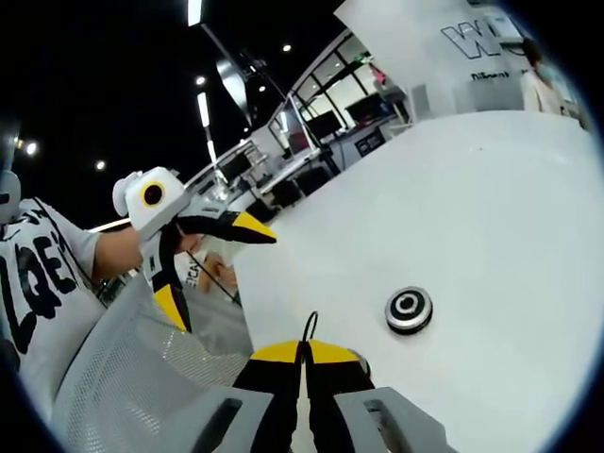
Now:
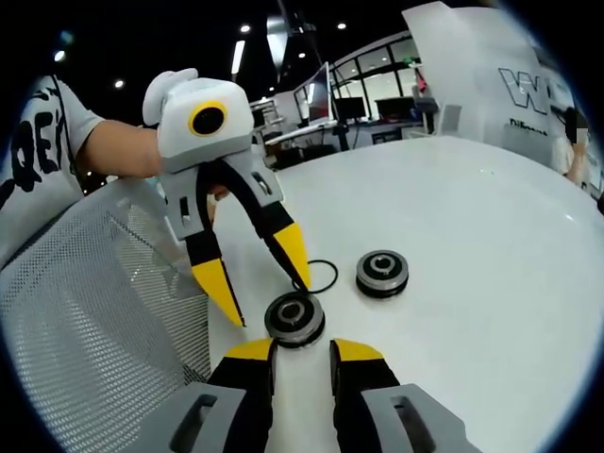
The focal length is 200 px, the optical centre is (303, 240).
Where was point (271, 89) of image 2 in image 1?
[245, 130]
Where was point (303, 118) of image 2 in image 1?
[285, 148]
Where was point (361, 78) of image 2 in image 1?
[324, 91]
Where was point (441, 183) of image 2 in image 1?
[437, 183]
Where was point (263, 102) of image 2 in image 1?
[243, 144]
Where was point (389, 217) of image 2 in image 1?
[400, 243]
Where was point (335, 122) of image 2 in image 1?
[318, 150]
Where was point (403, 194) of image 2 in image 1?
[406, 211]
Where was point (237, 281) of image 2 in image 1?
hidden
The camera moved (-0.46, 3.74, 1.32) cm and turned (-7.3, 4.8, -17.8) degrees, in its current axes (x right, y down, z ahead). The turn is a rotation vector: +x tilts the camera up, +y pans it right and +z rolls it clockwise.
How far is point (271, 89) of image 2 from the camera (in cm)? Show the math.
Same point in image 1: (245, 130)
Lens distortion: too large to triangulate
Estimated depth ≈ 313.8 cm
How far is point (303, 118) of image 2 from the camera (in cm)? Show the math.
Same point in image 1: (285, 148)
Lens distortion: too large to triangulate
Estimated depth ≈ 343.8 cm
